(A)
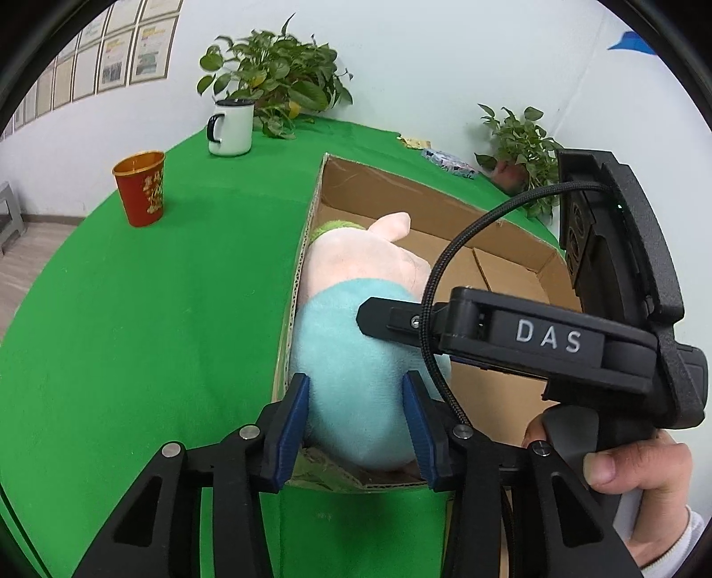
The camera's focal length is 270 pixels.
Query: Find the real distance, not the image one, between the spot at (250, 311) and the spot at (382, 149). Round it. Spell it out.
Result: seventy-nine centimetres
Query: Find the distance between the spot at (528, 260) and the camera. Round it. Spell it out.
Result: forty-nine centimetres
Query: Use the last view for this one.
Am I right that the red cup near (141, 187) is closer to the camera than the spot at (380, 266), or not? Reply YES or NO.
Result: NO
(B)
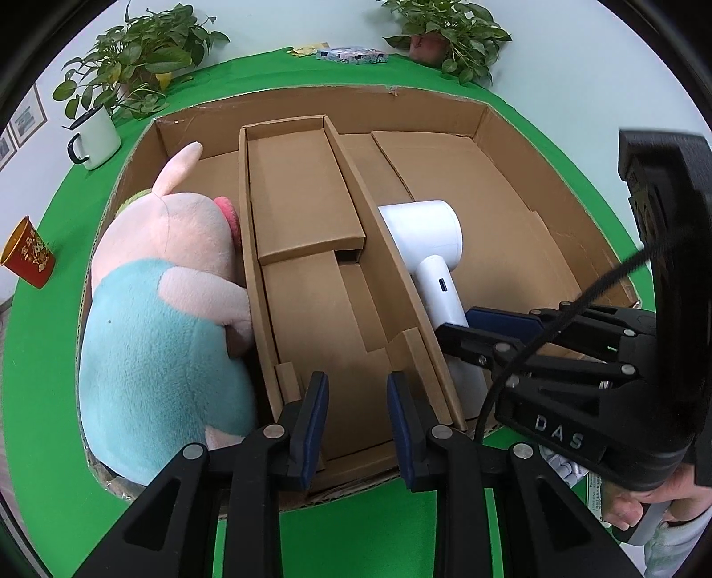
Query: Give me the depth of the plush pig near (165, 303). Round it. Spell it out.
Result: ten centimetres
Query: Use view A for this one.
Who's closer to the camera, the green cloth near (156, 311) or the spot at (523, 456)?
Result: the spot at (523, 456)
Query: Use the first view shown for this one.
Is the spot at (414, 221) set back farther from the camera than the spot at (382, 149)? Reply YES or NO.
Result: NO
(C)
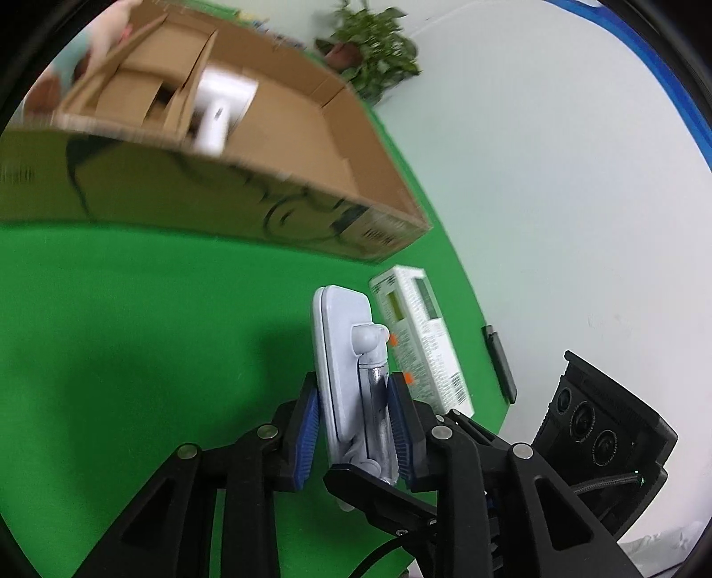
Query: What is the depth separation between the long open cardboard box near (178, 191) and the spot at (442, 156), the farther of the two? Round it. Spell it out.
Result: sixty-seven centimetres
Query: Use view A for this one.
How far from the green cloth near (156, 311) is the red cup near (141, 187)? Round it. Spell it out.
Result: eighteen centimetres
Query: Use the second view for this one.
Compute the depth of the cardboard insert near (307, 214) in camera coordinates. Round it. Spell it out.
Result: twenty centimetres
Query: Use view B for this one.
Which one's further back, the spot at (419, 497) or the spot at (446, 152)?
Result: the spot at (446, 152)
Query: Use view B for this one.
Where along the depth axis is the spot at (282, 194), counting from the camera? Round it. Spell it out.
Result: twenty centimetres
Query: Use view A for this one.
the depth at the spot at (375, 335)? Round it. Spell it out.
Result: twelve centimetres
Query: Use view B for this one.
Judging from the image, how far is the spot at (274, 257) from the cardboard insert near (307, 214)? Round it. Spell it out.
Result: four centimetres
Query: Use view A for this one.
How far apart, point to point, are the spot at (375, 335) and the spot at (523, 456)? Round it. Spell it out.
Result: eight centimetres
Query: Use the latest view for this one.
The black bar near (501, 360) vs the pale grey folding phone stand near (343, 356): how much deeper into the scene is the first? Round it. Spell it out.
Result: forty-nine centimetres
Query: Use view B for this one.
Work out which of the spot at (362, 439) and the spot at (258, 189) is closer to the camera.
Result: the spot at (362, 439)
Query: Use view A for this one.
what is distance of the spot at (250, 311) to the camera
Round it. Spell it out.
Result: twenty-six centimetres
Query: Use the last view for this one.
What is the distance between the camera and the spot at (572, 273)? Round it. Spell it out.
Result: fifty-five centimetres
